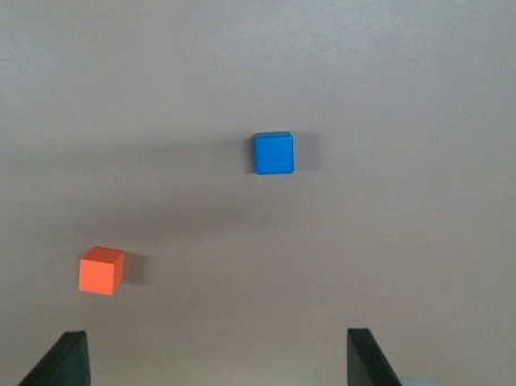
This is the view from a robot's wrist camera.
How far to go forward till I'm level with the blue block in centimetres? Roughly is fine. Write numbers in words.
Forty-two centimetres.

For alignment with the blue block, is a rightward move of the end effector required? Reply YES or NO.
YES.

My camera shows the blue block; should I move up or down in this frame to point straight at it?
Up.

